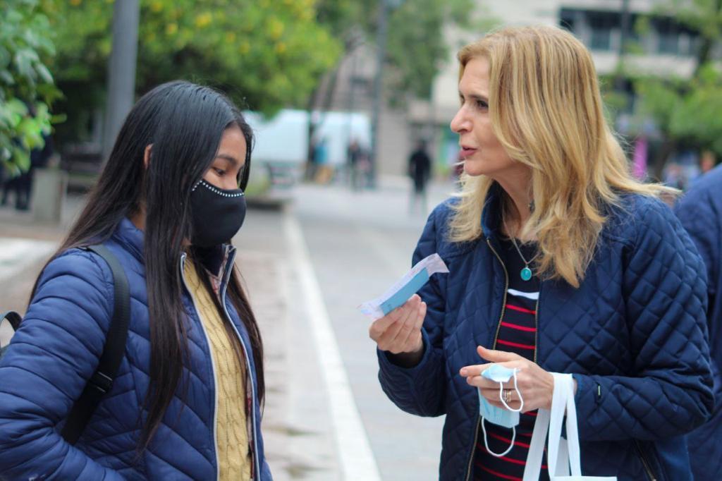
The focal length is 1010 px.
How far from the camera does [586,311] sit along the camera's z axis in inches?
93.6

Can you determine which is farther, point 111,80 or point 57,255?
point 111,80

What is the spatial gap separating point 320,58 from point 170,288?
57.2 feet

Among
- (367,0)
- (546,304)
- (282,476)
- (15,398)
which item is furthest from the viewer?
(367,0)

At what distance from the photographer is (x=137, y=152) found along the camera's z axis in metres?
2.28

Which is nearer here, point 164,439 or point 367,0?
point 164,439

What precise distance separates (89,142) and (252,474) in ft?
116

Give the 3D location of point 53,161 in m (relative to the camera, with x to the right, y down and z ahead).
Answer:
(-6.57, -1.69, 21.48)

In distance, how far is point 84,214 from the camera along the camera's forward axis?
2305 mm

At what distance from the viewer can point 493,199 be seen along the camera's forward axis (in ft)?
8.64

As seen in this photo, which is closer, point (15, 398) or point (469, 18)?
point (15, 398)

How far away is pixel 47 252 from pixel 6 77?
6798mm

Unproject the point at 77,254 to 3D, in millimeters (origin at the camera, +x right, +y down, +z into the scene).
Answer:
(-593, 29, 2107)

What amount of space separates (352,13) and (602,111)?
3579 centimetres

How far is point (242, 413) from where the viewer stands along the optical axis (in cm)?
236

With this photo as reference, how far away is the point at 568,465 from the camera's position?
2.37 metres

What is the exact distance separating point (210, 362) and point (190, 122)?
1.77 ft

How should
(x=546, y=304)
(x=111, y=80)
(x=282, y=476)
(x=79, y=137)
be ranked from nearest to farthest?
(x=546, y=304) → (x=282, y=476) → (x=111, y=80) → (x=79, y=137)

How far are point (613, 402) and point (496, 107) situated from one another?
75cm

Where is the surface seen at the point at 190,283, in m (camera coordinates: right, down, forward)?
(-0.40, 0.10, 2.34)

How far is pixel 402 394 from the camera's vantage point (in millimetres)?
2607

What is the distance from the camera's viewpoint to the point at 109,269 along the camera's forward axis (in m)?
2.10

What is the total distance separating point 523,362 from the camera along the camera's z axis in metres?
2.26
